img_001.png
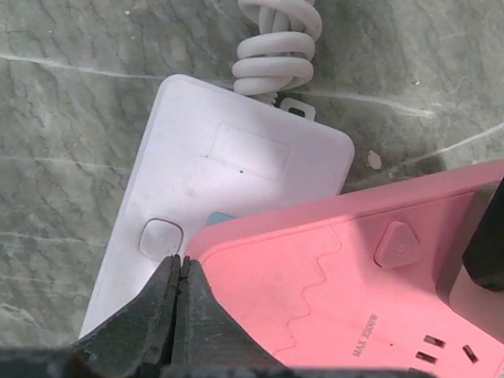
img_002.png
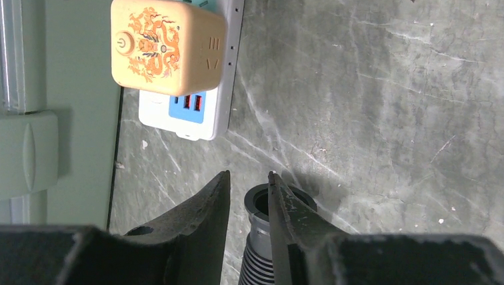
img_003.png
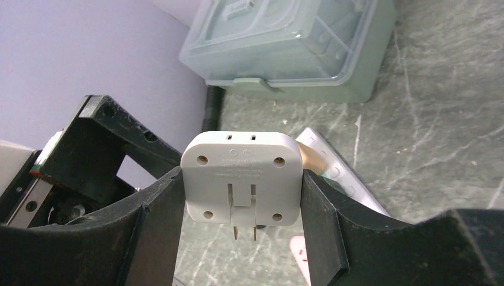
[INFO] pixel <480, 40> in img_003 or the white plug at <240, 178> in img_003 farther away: pixel <480, 40> in img_003
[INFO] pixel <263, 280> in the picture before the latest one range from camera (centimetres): 21.6
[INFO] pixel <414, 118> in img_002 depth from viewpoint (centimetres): 17.8
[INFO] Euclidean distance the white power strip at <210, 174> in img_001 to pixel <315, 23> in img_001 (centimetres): 7.1
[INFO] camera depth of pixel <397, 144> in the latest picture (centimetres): 40.9
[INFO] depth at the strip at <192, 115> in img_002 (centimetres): 24.5
